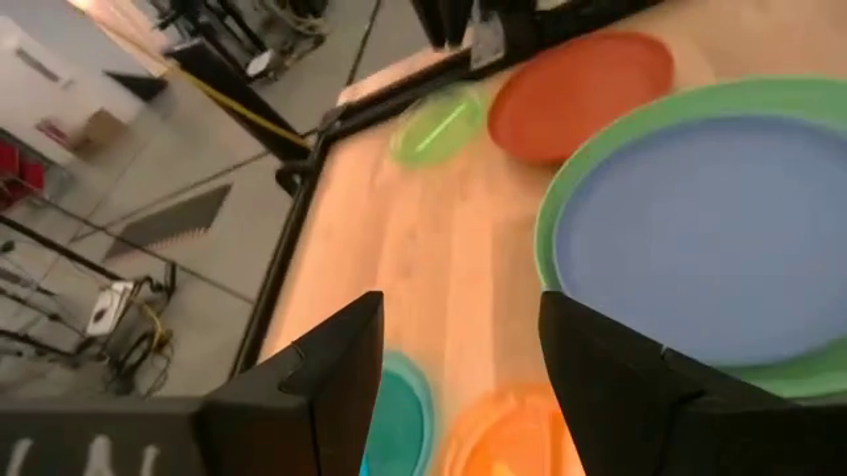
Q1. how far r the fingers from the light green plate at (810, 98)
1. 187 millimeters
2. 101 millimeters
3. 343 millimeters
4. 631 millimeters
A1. 3.

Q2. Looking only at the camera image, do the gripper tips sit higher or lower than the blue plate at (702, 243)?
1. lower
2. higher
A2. 1.

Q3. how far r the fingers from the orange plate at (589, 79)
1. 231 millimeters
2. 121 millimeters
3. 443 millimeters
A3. 3.

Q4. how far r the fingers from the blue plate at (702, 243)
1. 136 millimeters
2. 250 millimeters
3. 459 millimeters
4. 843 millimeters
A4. 2.

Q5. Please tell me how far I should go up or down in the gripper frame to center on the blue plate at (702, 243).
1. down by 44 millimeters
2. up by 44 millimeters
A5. 1.

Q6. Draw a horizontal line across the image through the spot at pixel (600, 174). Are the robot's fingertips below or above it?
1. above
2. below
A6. 2.

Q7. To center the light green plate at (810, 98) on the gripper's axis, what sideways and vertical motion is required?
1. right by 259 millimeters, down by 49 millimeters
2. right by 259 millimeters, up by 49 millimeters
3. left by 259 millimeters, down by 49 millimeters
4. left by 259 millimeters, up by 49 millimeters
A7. 2.

